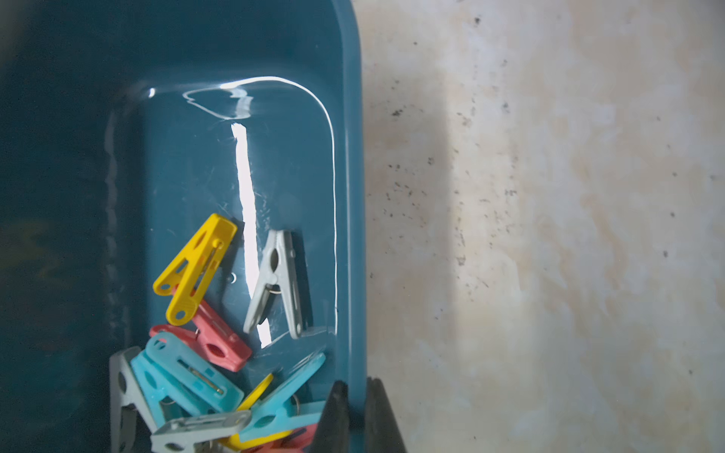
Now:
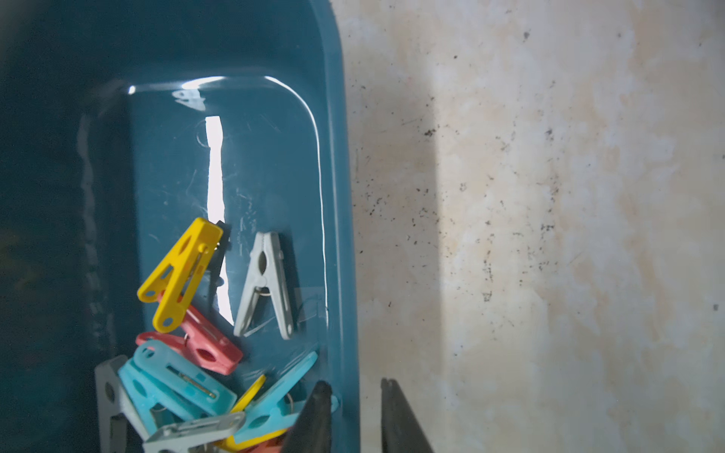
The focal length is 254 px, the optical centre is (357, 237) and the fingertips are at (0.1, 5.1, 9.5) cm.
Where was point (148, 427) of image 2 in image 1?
[157, 419]
